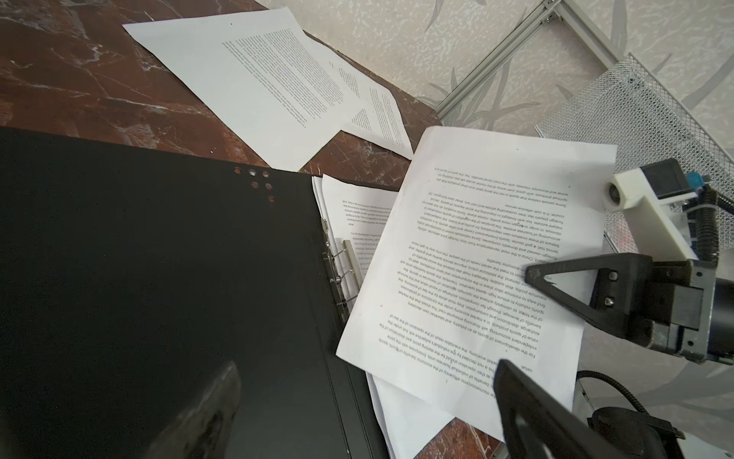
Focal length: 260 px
How far to the left or right of where the gripper is pointing is the sheet at 498,203 (mm)? 150 mm to the right
Suppose you drive the end effector forward by 80 mm. Would you still come up short of the sheet at 498,203? True or false? True
